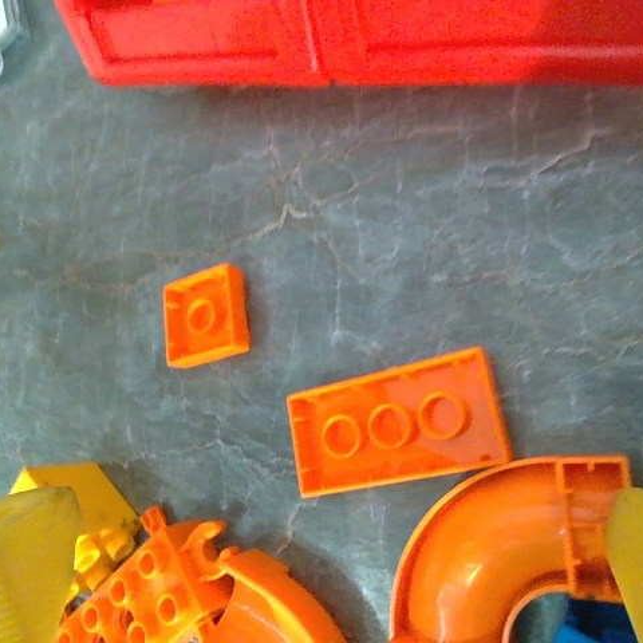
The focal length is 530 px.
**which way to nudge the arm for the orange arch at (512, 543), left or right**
right

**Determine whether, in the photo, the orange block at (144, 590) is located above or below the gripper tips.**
below

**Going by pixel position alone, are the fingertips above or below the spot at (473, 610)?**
above

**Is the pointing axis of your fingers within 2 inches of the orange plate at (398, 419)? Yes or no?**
yes

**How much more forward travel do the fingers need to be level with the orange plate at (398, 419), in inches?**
2 inches

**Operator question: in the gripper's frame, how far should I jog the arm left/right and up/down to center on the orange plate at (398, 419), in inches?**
right 1 inch and down 1 inch

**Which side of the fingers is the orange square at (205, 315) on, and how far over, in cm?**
left 5 centimetres

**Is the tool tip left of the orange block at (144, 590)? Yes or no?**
no

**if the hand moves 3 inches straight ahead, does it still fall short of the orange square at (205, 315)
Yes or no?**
yes

